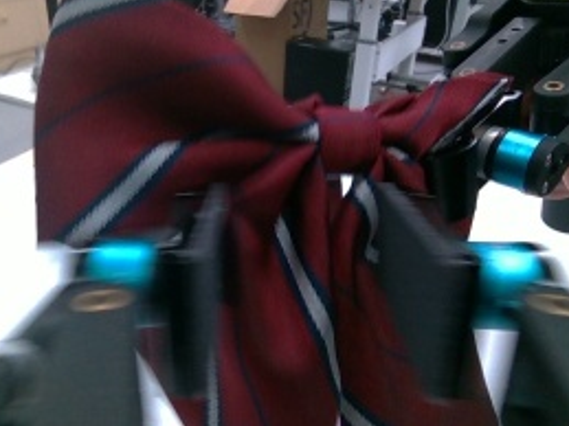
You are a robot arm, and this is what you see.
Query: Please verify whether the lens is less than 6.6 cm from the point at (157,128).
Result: No.
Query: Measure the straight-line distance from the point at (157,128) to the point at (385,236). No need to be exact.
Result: 5 cm.
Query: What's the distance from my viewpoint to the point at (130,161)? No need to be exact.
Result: 10 cm.
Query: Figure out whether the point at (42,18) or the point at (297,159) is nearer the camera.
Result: The point at (297,159).
